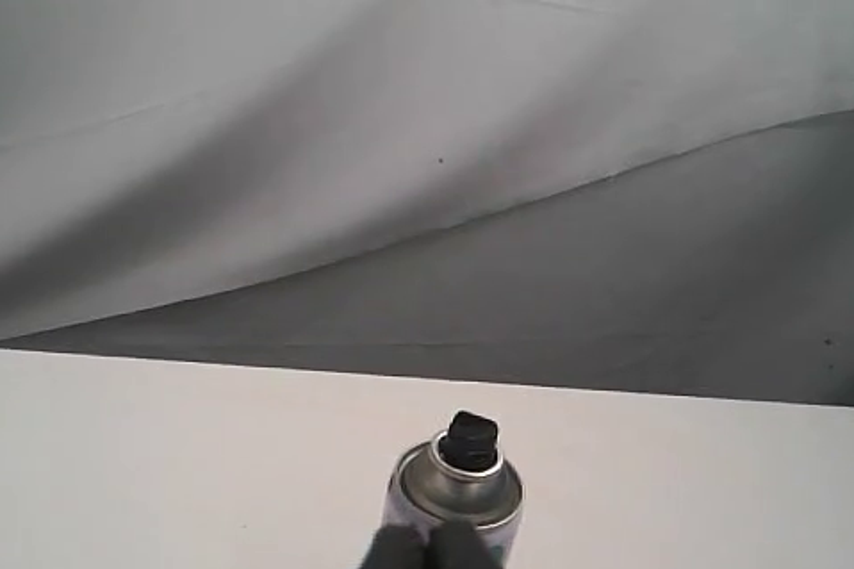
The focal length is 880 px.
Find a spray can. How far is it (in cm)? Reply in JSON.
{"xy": [453, 477], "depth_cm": 36.0}
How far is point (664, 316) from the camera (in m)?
1.022
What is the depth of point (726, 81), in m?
0.855
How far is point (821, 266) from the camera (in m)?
1.004
